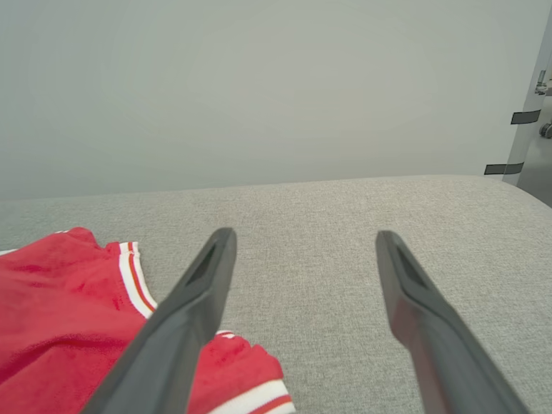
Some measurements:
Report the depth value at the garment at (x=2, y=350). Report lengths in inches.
~6.1 inches
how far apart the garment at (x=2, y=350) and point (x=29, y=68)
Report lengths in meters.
~0.590 meters
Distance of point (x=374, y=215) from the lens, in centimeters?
~35.9 centimeters
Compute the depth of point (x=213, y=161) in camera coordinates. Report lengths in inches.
~25.4 inches
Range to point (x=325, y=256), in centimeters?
~30.1 centimeters
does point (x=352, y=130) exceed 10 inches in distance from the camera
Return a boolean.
True
